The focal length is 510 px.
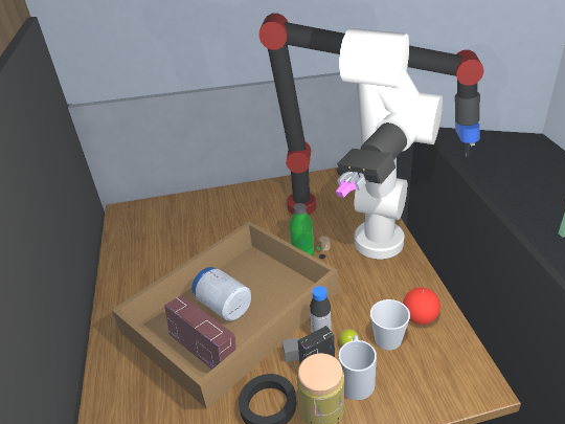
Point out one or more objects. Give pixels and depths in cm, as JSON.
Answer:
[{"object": "cube", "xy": [291, 349], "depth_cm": 106.1}, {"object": "cup", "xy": [389, 318], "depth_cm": 110.3}, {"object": "box", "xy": [199, 332], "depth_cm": 104.2}]

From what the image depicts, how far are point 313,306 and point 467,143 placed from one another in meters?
0.623

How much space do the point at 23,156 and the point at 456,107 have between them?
3.199 ft

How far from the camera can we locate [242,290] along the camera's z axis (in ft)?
3.765

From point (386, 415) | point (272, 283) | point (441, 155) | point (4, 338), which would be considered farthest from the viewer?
point (441, 155)

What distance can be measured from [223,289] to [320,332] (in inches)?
9.90

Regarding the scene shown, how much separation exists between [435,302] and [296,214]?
393 mm

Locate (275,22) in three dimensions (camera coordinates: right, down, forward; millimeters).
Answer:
(-14, -430, 1168)

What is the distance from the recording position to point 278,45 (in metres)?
1.198

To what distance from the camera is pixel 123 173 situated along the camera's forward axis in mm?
1556

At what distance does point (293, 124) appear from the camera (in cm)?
132.7

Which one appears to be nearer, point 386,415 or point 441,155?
point 386,415

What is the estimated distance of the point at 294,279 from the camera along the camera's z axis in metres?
1.272

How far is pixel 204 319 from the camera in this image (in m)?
1.071

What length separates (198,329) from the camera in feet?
3.440

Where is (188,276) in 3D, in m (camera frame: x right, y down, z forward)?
(-0.223, 0.156, 1.257)

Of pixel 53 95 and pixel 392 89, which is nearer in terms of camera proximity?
pixel 392 89

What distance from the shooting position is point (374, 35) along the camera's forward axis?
36.65 inches
